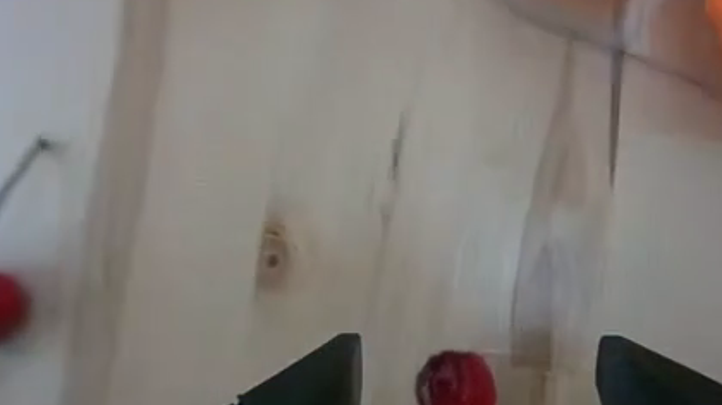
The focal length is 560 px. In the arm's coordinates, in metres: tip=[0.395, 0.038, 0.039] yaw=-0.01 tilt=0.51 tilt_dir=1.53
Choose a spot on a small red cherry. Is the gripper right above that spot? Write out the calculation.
Small red cherry: pixel (459, 395)
Where the gripper would land: (475, 357)
Offset right in the picture ≈ -0.004 m
Offset up in the picture ≈ -0.009 m
Picture right, in the arm's axes = (cos(yaw), sin(yaw)) = (cos(-0.01), sin(-0.01)) = (1.000, -0.010)
Picture up, in the arm's axes = (-sin(yaw), cos(yaw)) = (0.010, 1.000)
Move = offset right · picture right + offset up · picture up = -0.004 · (1.000, -0.010) + (-0.009) · (0.010, 1.000) = (-0.004, -0.009) m
Target = tip + move = (0.395, 0.038) + (-0.004, -0.009) = (0.391, 0.029) m
Length of the move = √((-0.004)² + (-0.009)²) = 0.010 m
Lined up (within 0.02 m)? 0.010 < 0.02, so yes
